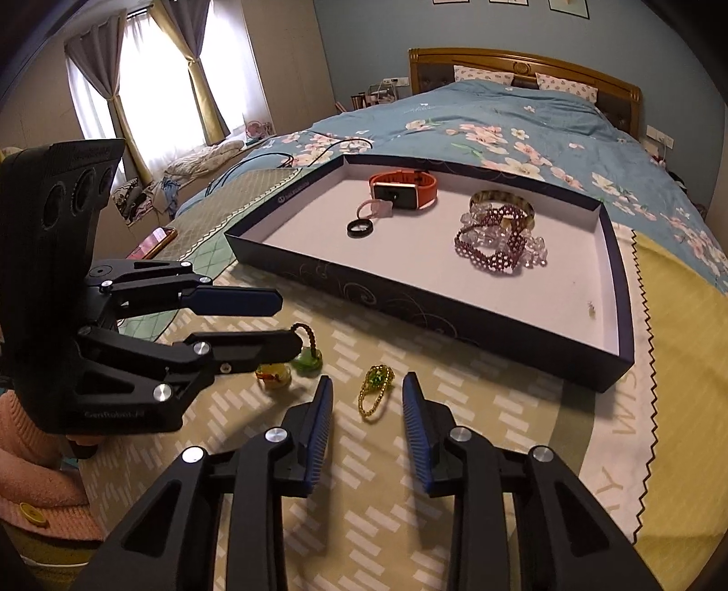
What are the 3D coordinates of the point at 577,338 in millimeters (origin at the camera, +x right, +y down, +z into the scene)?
(128, 14, 133)

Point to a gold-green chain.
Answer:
(375, 391)

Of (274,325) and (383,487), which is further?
(274,325)

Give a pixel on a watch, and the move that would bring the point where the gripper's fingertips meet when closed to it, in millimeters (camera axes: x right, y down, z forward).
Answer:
(403, 187), offset (32, -149, 98)

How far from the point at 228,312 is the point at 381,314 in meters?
0.092

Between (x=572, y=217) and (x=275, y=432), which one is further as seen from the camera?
(x=572, y=217)

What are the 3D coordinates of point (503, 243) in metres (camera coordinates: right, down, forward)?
(0.101, -0.053, 0.183)

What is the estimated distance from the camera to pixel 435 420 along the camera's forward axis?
87 mm

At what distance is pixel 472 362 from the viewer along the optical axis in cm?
13.8

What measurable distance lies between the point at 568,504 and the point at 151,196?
226.5 cm

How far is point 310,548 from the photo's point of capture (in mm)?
89

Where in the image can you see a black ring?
(361, 228)

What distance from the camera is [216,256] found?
25.3 centimetres

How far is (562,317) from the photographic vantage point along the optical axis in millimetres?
144

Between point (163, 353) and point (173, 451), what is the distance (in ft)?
0.280

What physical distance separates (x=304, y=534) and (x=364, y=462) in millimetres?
46

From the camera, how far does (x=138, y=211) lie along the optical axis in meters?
1.369

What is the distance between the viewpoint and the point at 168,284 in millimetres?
129

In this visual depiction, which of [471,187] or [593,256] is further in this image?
[471,187]

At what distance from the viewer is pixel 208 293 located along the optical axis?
139mm
